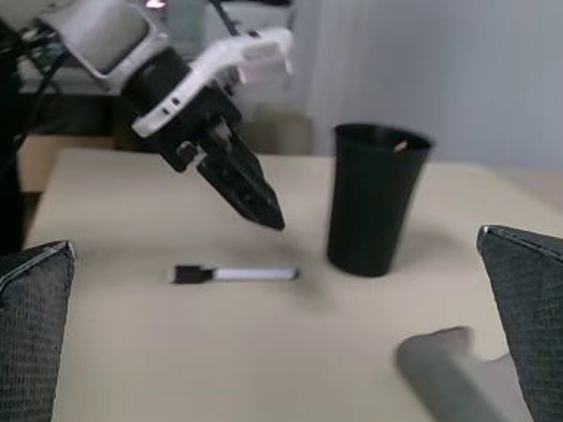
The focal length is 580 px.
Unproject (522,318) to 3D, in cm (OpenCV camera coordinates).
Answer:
(3.6, 1.6, 9.2)

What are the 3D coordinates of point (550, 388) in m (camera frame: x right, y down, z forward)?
(0.037, 0.025, 0.084)

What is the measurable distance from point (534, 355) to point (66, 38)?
1.175 feet

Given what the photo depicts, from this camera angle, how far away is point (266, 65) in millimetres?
408

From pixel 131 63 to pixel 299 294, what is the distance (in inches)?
8.52

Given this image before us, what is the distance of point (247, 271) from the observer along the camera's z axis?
1.559 ft

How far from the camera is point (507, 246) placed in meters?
0.095

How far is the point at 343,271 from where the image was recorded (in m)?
0.503

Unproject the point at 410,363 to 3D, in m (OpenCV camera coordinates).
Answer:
(0.079, 0.095, 0.367)

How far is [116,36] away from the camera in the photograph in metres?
0.379

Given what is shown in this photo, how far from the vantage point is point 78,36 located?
370mm

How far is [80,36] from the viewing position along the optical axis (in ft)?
1.214

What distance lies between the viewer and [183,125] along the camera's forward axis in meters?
0.399

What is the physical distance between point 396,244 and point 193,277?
0.575 feet

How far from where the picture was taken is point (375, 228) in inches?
18.94

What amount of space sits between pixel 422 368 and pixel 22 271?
31.9cm

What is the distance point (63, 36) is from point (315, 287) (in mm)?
268
